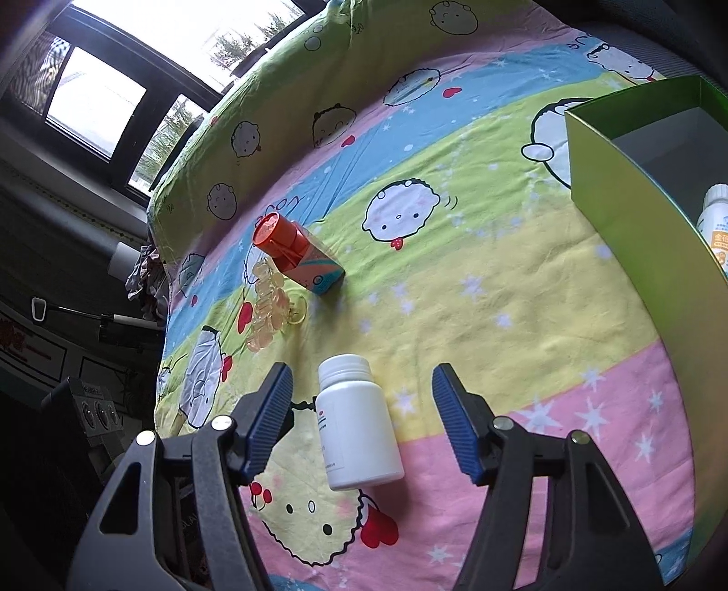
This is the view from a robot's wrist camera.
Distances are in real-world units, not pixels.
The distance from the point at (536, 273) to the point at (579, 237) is 4 centimeters.
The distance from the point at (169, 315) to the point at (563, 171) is 75 centimeters.
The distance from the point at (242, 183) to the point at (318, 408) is 50 centimeters.
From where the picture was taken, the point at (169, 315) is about 55 centimeters away.
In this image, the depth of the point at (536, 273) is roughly 15 centimeters.
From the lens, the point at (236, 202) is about 51 centimeters away.
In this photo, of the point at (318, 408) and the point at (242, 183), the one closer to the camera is the point at (318, 408).
